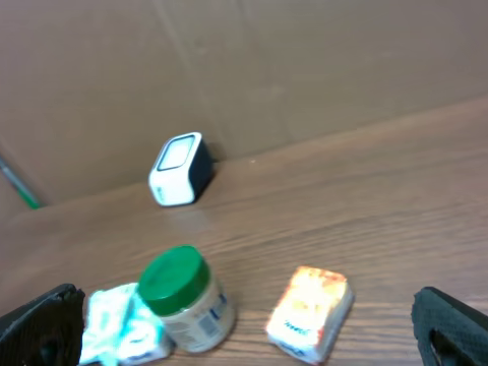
**Question:** What's the minimum gripper opening that fits around the jar (inches)? Reply in plain English.
**Answer:** roughly 2.3 inches

**Question:** Tell me the actual length of the jar. Use inches. Reply in plain English.
**Answer:** 4.0 inches, roughly.

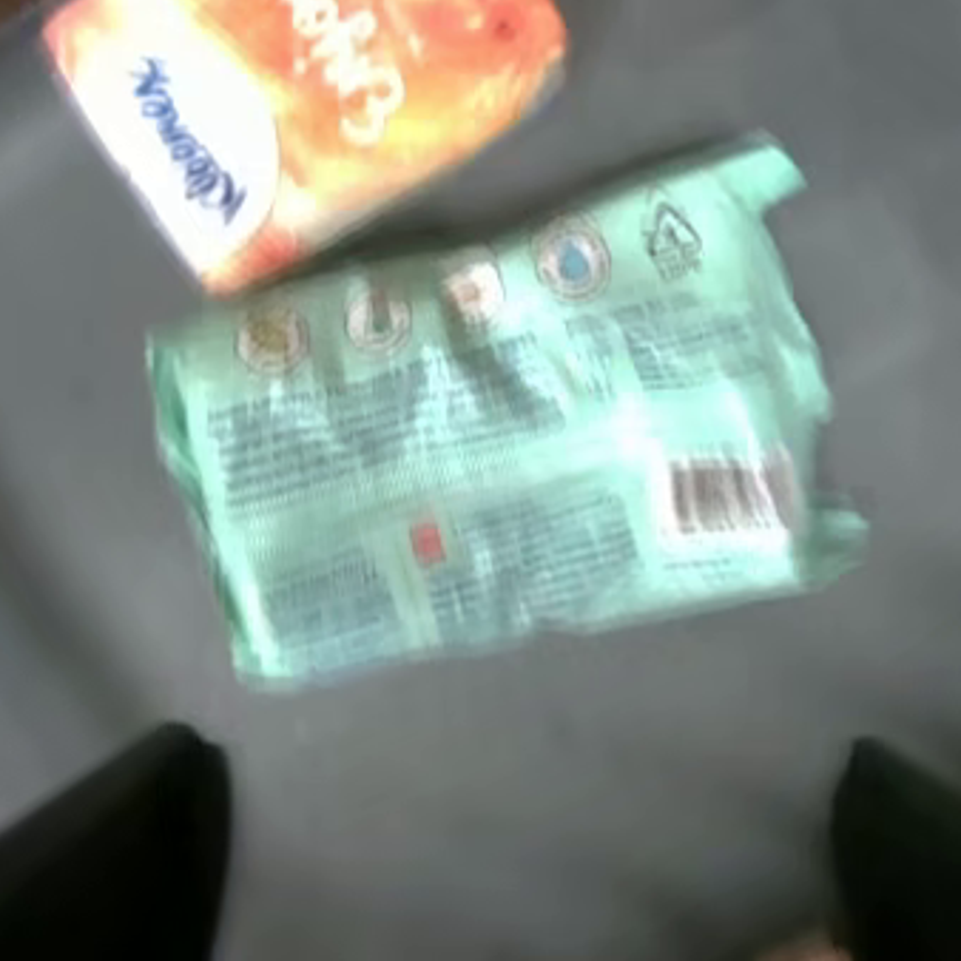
**Question:** What's the minimum gripper opening that fits around the teal pouch (inches)? Reply in plain English.
**Answer:** roughly 2.9 inches

**Question:** Tell me the actual length of the teal pouch. Use inches. Reply in plain English.
**Answer:** 4.7 inches, roughly.

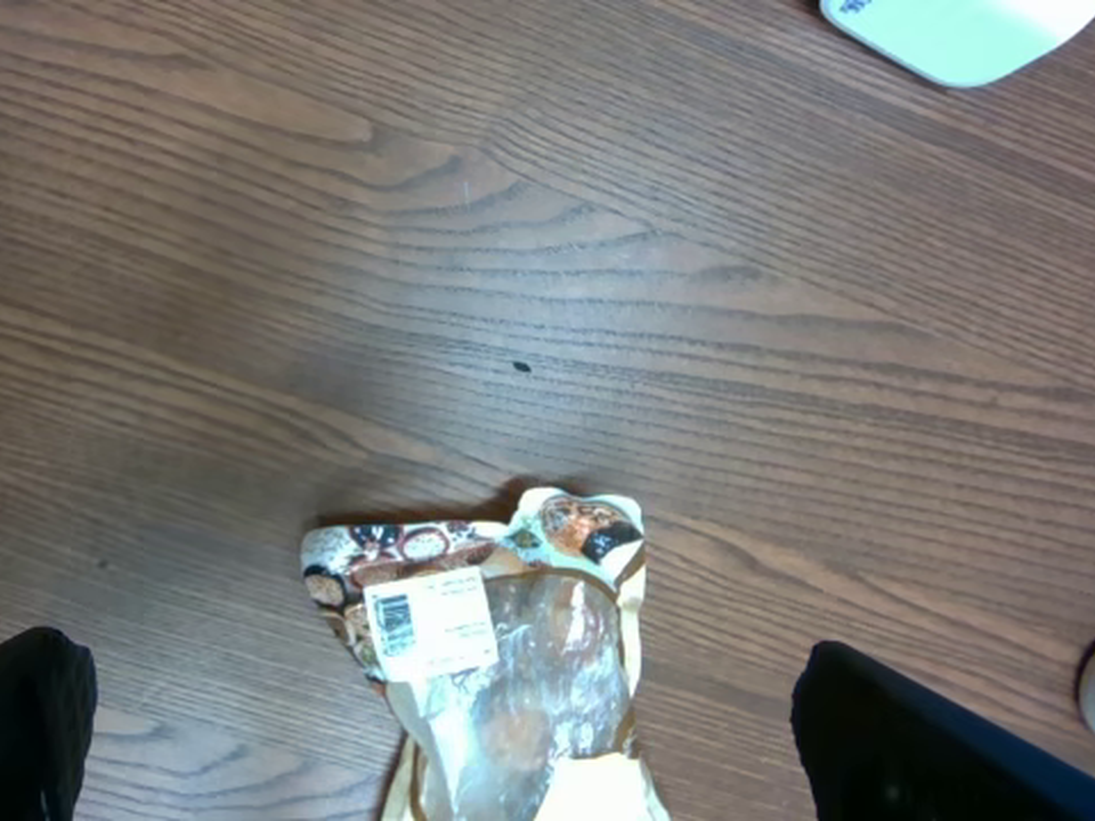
**Question:** What's the minimum gripper opening that fits around the white barcode label at pixel x=427, y=612 (inches)? Reply in plain English.
**Answer:** roughly 1.9 inches

